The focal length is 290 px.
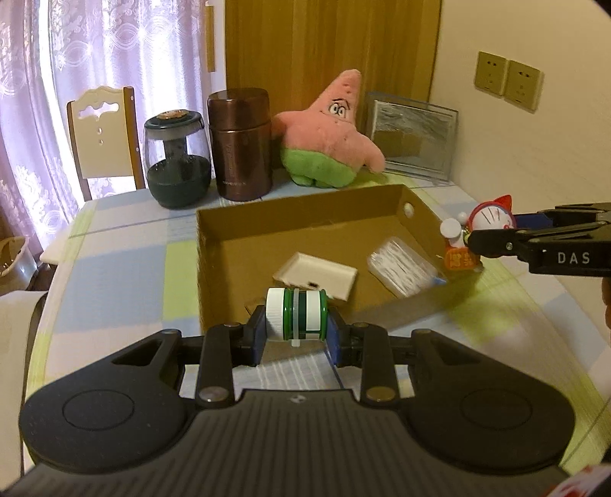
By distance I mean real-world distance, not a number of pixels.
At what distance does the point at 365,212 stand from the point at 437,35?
519mm

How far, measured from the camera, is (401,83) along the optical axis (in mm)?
573

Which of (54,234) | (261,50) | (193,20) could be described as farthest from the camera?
(54,234)

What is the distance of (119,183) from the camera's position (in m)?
1.121

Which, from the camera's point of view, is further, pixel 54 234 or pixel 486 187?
pixel 54 234

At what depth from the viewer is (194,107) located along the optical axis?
1204 mm

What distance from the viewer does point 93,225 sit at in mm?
440

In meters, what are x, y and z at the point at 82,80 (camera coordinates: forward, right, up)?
(0.873, -1.004, 0.755)

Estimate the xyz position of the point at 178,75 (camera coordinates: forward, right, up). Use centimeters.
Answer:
(108.6, -56.1, 78.3)

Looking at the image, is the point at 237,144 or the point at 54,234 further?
the point at 54,234

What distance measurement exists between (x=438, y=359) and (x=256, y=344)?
68 mm

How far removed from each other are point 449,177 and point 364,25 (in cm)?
39.5

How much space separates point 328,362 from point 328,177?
34.6 centimetres

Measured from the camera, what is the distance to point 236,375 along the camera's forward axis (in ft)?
0.882

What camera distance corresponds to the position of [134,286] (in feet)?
1.136

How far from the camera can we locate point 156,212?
1.573 ft

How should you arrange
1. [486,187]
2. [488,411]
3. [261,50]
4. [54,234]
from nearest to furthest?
1. [488,411]
2. [261,50]
3. [486,187]
4. [54,234]

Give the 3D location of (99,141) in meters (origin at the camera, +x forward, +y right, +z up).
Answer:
(0.914, -0.819, 0.419)

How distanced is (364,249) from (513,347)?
0.879 feet

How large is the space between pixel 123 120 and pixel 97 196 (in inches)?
18.76

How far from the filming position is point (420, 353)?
0.264 feet

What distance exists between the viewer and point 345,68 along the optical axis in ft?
1.694

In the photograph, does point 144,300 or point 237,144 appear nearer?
point 144,300
